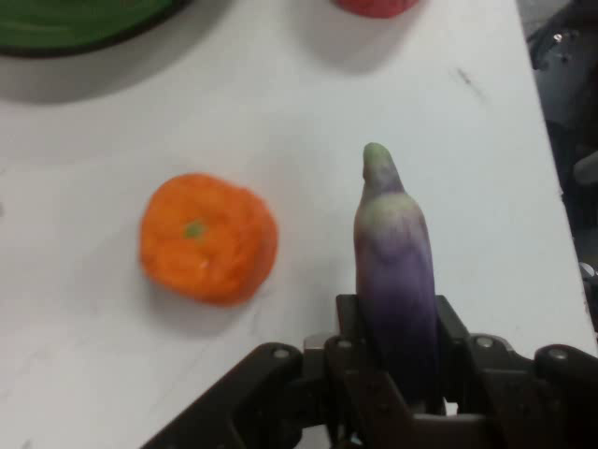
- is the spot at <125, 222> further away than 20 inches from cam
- no
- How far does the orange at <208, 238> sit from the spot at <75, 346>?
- 10.0 centimetres
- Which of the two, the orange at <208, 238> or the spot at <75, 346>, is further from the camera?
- the spot at <75, 346>
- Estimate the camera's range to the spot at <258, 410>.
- 11.9 centimetres
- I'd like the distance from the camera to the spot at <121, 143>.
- 28.7 centimetres
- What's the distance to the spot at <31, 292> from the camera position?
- 28.3 centimetres
